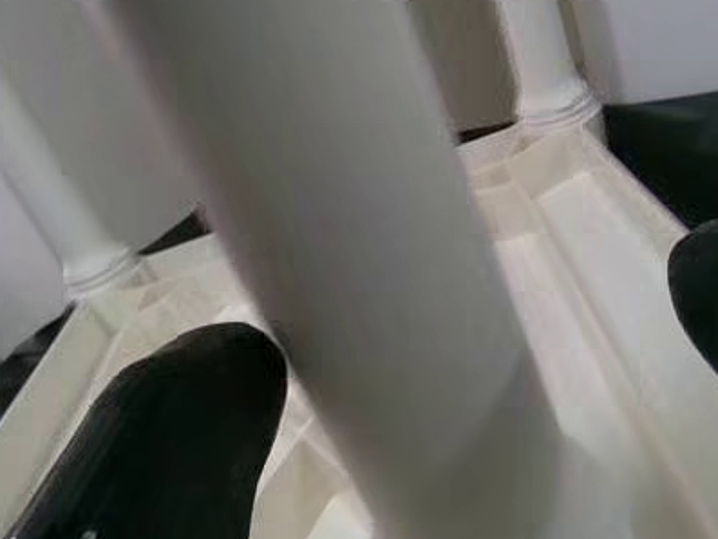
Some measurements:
depth from camera for the standing leg near column 373, row 297
No need to be exact. -> Approximately 82 millimetres.
Checking: how far is point column 521, row 449 from my camera right now? No need to be exact. -> Approximately 91 millimetres.
Measure how far point column 458, row 458 and point column 293, row 75 are from each other. No need to be exact. -> Approximately 49 millimetres.
How far is point column 257, row 183 from where the picture was taken? No need to be exact. -> Approximately 77 millimetres.
Find the depth of point column 500, row 485. No need to be exact. -> Approximately 92 millimetres.
Checking: how far is point column 458, row 458 from my camera right now? No need to be exact. -> Approximately 90 millimetres.
Q: distance between point column 521, row 449 and the standing leg near column 373, row 297? No need to be exact. -> Approximately 28 millimetres.
Estimate the distance from the camera to point column 91, row 442. No need to be exact. -> Approximately 73 millimetres.
